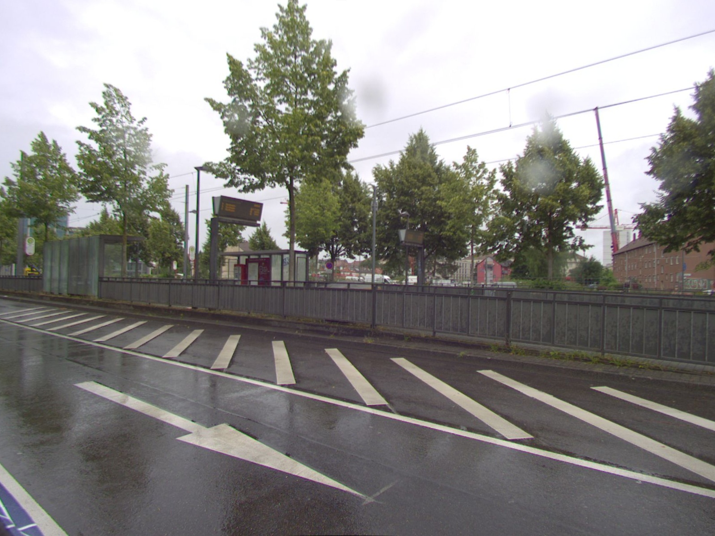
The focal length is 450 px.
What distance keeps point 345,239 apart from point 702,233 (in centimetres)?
2474

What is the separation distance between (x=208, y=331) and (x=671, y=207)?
86.6 ft

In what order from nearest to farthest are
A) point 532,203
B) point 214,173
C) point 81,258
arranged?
point 214,173
point 81,258
point 532,203

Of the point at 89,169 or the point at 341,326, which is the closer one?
the point at 341,326

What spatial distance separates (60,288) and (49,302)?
37.9 inches

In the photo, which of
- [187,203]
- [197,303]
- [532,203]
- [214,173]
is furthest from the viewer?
[187,203]

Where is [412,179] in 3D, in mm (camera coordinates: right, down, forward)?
(4036, -6388, 33149)

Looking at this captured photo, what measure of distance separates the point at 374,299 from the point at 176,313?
301 inches

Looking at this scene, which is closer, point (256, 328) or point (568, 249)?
point (256, 328)

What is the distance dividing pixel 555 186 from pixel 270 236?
1184 inches

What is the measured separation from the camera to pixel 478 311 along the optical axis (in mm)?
7983

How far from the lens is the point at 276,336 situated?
10.2 m

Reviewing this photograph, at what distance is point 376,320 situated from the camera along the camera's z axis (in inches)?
367

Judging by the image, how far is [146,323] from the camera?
45.6 ft

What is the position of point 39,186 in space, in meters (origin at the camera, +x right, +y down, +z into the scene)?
(-18.06, -4.46, 24.72)

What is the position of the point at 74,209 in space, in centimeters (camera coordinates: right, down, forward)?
(-1581, -320, 2447)

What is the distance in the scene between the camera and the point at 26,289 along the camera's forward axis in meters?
24.7

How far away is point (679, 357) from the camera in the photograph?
617 cm

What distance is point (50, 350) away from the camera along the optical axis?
28.8ft

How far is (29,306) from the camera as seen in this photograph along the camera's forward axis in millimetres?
20743

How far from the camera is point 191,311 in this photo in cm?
1376

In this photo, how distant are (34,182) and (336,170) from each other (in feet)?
72.8

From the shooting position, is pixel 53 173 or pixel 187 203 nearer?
pixel 53 173
